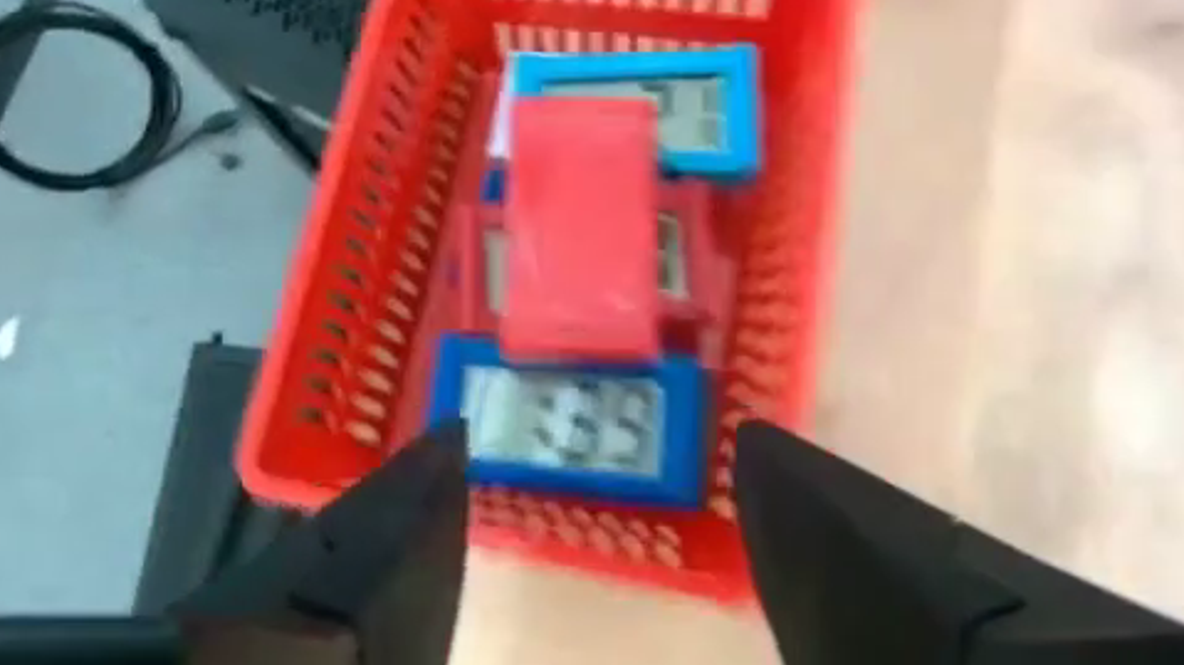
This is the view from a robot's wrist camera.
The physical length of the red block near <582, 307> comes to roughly 57 millimetres.
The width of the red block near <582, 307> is 31 millimetres.
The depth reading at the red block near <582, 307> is 165 millimetres.
